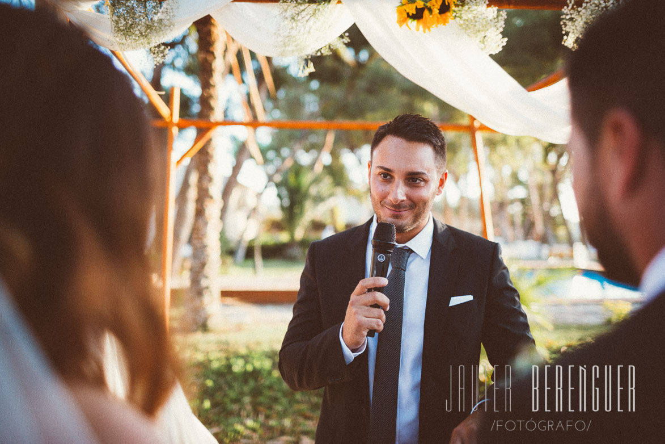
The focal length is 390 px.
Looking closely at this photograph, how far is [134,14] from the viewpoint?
2.56 meters

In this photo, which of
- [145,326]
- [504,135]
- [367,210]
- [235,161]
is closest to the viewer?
[145,326]

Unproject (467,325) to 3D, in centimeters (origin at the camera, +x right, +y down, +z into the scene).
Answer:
(72, 55, 207)

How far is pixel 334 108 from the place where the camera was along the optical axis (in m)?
13.8

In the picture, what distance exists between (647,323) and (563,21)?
2.44 metres

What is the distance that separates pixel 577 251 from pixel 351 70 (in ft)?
45.6

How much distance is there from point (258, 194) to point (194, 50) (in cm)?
1012

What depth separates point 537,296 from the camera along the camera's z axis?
18.3 feet

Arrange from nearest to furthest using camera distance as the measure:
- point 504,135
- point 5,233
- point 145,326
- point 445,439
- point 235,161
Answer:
point 5,233
point 145,326
point 445,439
point 235,161
point 504,135

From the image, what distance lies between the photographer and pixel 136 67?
121 inches

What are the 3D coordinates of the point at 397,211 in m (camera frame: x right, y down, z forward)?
(0.38, -0.06, 2.29)

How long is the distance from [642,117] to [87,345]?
3.91 feet

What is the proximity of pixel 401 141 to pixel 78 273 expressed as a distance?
1940 millimetres

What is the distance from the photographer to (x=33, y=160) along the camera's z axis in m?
0.68

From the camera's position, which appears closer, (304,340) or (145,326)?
(145,326)

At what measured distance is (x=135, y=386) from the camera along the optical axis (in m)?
0.78

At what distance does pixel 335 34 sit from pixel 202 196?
5.06 meters

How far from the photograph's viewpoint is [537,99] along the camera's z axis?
3.06 meters

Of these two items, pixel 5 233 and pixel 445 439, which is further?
pixel 445 439

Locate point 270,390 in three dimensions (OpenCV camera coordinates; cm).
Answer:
(-86, 235, 544)

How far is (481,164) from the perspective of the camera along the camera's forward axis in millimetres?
4148

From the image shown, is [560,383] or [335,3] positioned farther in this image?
[335,3]

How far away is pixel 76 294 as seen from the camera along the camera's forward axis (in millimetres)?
712
